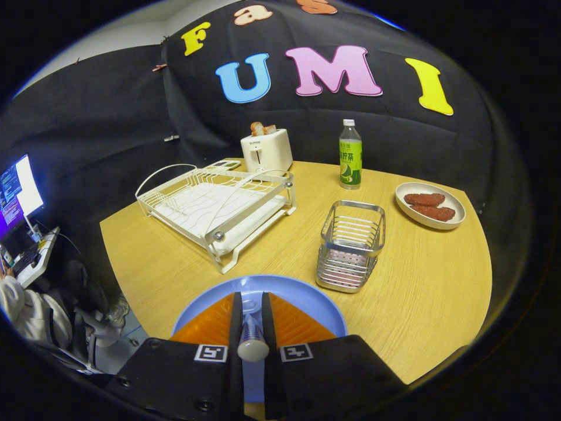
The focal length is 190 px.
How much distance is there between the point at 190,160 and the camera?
108.5 cm

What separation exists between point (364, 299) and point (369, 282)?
3.4 cm

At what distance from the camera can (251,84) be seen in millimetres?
685

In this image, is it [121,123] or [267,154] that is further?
[121,123]

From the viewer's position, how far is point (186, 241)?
380 mm

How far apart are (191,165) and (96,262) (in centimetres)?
98.7

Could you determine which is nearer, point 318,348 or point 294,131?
point 318,348

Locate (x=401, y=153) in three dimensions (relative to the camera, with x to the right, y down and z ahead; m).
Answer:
(0.478, -0.255, 0.606)

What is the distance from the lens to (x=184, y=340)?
6.4cm

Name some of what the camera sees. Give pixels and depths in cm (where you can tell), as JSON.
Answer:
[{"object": "basket", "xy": [349, 245]}, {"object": "green-labelled bottle", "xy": [350, 155], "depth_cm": 45.4}, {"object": "cream toaster", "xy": [265, 151], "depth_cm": 54.7}, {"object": "spoon", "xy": [252, 339]}, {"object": "dish rack", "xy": [217, 207], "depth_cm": 48.1}, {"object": "wood-grain worktop", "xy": [430, 292]}]

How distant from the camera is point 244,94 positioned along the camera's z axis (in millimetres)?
731

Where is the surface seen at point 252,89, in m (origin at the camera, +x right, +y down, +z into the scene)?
(-0.104, -0.640, 0.702)

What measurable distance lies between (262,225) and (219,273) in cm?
13.6

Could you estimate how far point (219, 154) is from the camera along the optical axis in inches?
40.44

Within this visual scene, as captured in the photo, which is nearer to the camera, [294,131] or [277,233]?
[277,233]

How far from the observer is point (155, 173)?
95.0cm

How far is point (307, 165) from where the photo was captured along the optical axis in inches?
28.38

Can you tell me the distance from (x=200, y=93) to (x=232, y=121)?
0.307m
